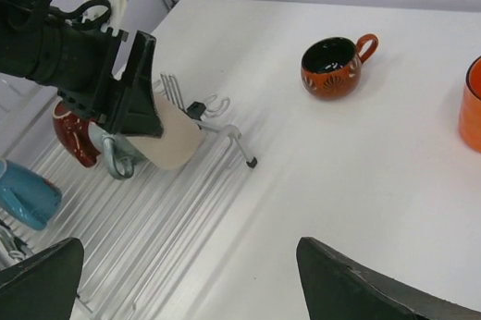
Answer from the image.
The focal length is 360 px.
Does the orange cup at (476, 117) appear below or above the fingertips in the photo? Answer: above
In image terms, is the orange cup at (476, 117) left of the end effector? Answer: no
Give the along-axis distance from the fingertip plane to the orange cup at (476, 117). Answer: about 22.2 cm
